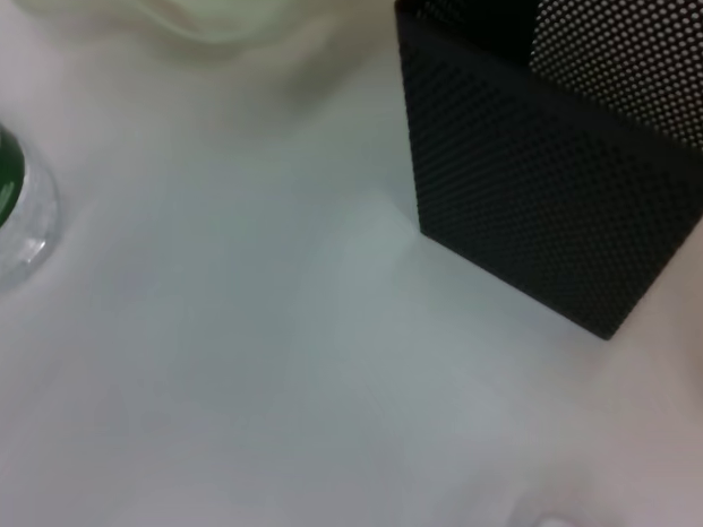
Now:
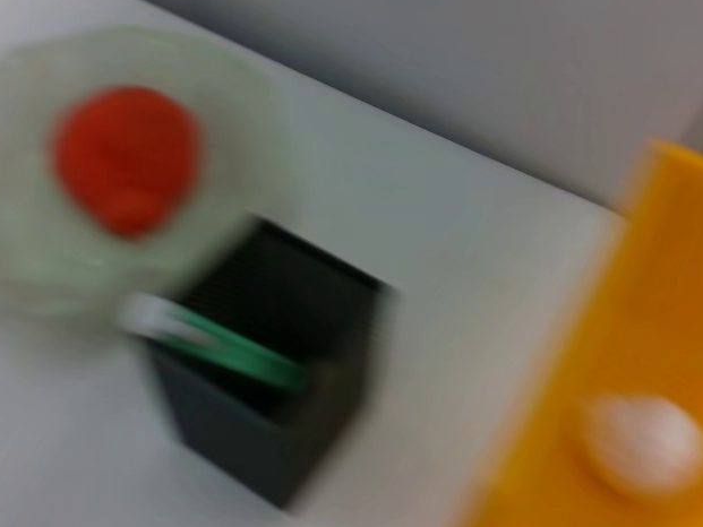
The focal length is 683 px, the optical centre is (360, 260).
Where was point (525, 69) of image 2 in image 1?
out of view
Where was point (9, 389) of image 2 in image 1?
[202, 164]
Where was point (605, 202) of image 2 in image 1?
out of view
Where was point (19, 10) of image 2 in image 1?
out of view
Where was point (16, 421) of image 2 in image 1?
[217, 205]
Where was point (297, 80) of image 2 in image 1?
out of view
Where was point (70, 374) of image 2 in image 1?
[279, 144]
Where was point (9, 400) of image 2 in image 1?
[204, 179]
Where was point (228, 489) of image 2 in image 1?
[521, 300]
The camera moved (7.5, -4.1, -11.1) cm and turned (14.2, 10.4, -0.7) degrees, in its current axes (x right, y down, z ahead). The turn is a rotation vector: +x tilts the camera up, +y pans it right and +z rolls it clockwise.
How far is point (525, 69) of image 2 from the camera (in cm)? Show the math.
Same point in image 1: out of view, so can't triangulate
Depth by eye ~ 45.2 cm
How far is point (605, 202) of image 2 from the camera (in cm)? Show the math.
Same point in image 1: out of view, so can't triangulate
Depth by eye ~ 49.1 cm
